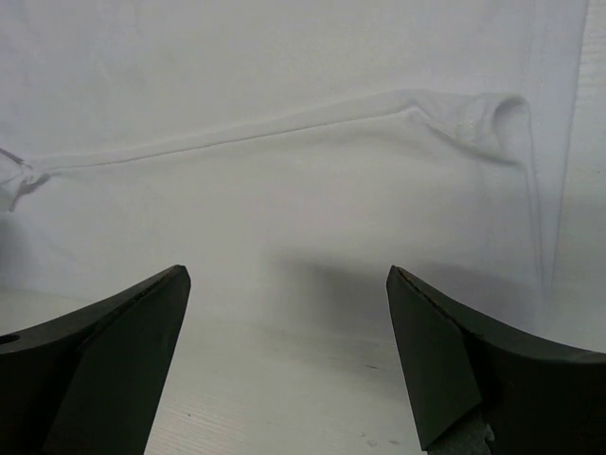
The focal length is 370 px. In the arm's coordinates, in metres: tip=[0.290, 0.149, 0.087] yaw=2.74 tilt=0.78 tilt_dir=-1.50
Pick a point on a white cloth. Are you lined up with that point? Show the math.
White cloth: at (289, 215)
Where the gripper would land if lowered vertically: (346, 236)
Offset right in the picture ≈ -0.037 m
Offset up in the picture ≈ 0.010 m
Picture right, in the arm's axes = (cos(yaw), sin(yaw)) = (cos(2.74), sin(2.74)) = (-0.920, 0.391)
Picture up, in the arm's axes = (-sin(yaw), cos(yaw)) = (-0.391, -0.920)
Move = offset right * picture right + offset up * picture up = -0.037 * (-0.920, 0.391) + 0.010 * (-0.391, -0.920) = (0.030, -0.024) m
Goal = tip + move = (0.290, 0.149) + (0.030, -0.024) = (0.320, 0.125) m
Distance to move = sqrt(0.030^2 + (-0.024)^2) = 0.038 m
Lined up (within 0.02 m)? 0.038 >= 0.02, so no
